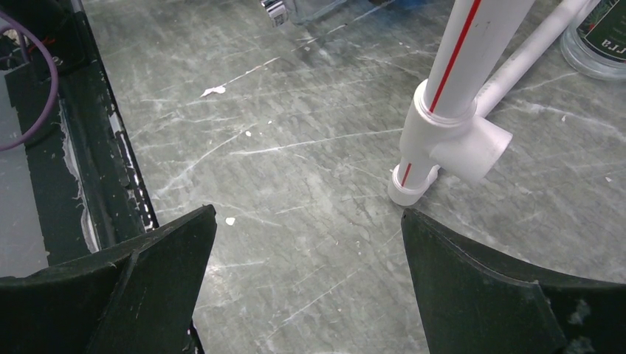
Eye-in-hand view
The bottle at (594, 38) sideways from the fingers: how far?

0.298 meters right

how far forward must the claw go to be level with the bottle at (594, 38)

approximately 0.248 meters

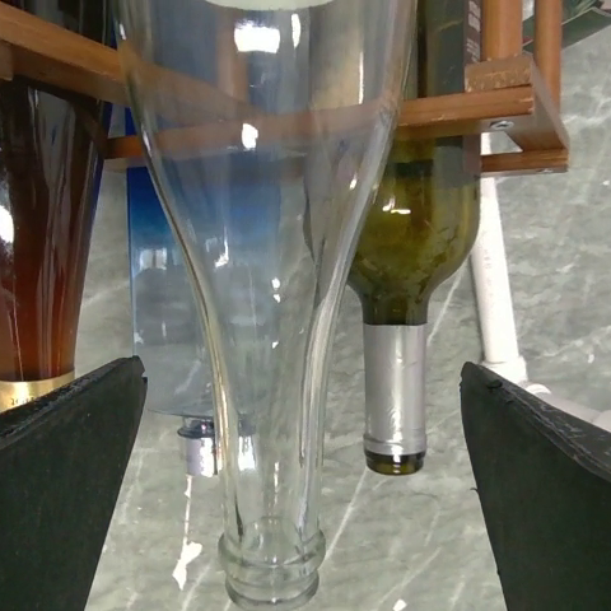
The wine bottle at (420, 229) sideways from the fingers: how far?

0.046 meters right

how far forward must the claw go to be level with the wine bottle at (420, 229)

approximately 0.092 meters

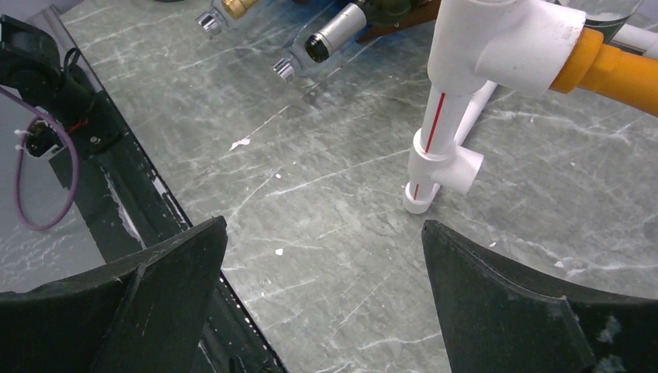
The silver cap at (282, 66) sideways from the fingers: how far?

0.065 meters left

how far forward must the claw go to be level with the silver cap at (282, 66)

approximately 0.319 meters

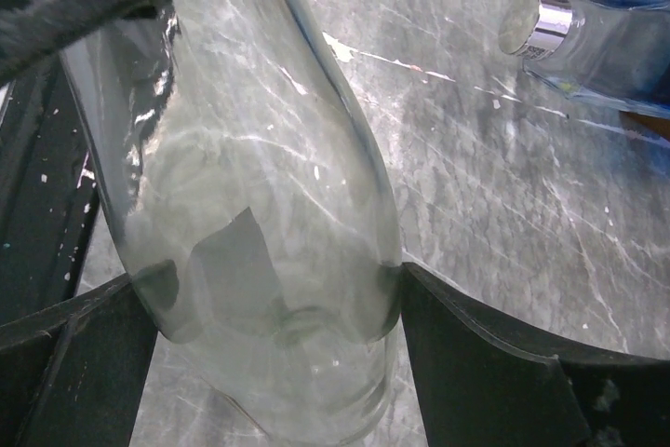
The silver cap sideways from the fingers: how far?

0.137 meters right

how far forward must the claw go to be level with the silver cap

approximately 0.148 meters

